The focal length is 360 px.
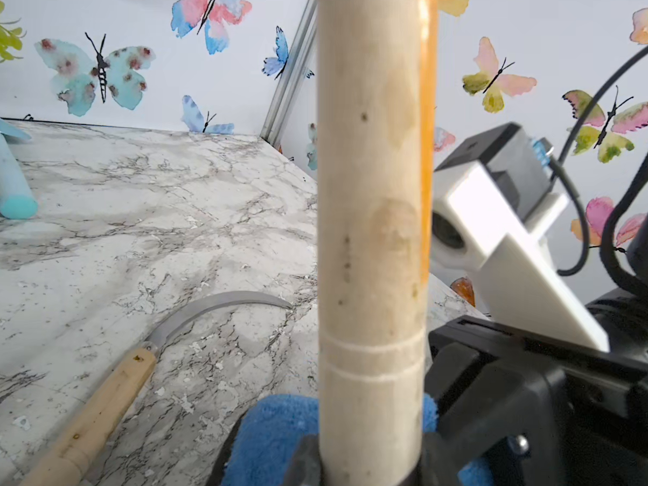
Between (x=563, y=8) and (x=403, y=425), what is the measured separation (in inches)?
27.89

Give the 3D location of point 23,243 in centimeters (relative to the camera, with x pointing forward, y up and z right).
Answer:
(33.0, -0.1, -25.0)

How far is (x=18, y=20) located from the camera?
44.9cm

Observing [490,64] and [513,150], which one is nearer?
[513,150]

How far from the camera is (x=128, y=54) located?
55.8 cm

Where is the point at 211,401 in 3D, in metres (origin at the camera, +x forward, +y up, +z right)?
(0.288, -0.114, -0.085)

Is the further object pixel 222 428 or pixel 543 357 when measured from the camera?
pixel 222 428

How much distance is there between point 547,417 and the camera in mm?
107

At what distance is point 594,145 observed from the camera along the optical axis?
1.800 feet

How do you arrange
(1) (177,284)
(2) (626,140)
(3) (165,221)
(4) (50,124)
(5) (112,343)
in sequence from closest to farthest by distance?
(5) (112,343)
(1) (177,284)
(3) (165,221)
(4) (50,124)
(2) (626,140)

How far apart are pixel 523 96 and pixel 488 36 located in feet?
0.379

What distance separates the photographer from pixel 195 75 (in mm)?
652

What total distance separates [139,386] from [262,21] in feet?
2.116

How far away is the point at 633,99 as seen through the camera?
1.681ft

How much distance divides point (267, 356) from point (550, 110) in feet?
1.885

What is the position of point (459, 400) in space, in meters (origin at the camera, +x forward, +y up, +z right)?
(0.117, -0.049, 0.045)

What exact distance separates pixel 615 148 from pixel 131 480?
707 millimetres

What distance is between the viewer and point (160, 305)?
339mm

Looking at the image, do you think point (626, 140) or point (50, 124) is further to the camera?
point (626, 140)

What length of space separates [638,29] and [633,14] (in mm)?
22

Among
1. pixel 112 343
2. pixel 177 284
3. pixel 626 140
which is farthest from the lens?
pixel 626 140

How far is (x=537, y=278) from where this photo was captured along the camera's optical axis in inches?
4.28

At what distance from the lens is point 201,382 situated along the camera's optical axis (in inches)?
11.68
